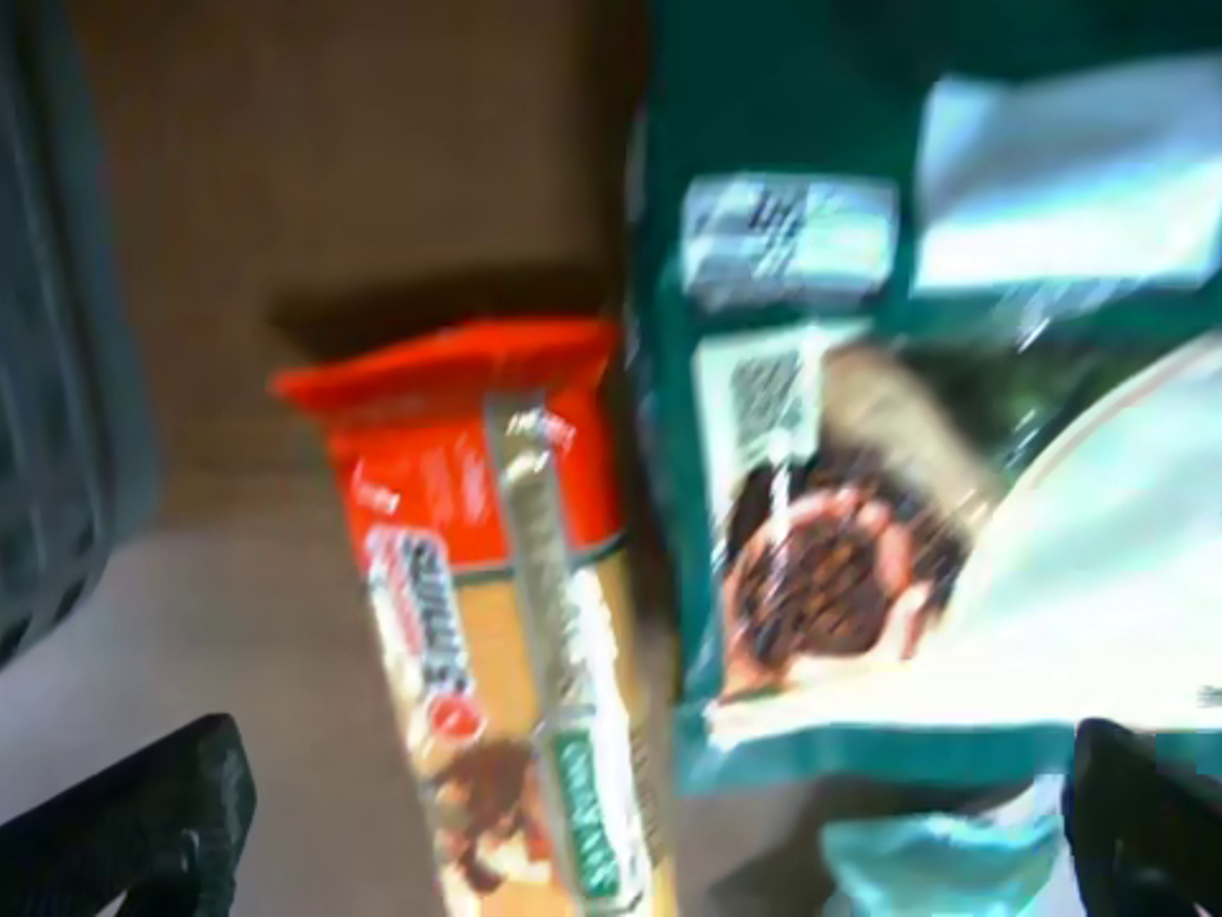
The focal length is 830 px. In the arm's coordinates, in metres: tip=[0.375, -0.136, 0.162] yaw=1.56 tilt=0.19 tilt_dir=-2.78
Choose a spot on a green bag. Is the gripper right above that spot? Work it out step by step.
Green bag: pixel (1060, 268)
Where the gripper would land: (692, 493)
Error right in the image ≈ 0.077 m
Error up in the image ≈ 0.053 m
Image right, in the arm's axes = (cos(yaw), sin(yaw)) = (cos(1.56), sin(1.56)) = (0.011, 1.000)
Image up, in the arm's axes = (-sin(yaw), cos(yaw)) = (-1.000, 0.011)
Move = error right × image right + error up × image up = 0.077 × (0.011, 1.000) + 0.053 × (-1.000, 0.011) = (-0.052, 0.078) m
Target = tip + move = (0.375, -0.136) + (-0.052, 0.078) = (0.323, -0.058) m
Length of the move = √((-0.052)² + 0.078²) = 0.094 m
Lined up (within 0.02 m)? 0.094 ≥ 0.02, so no
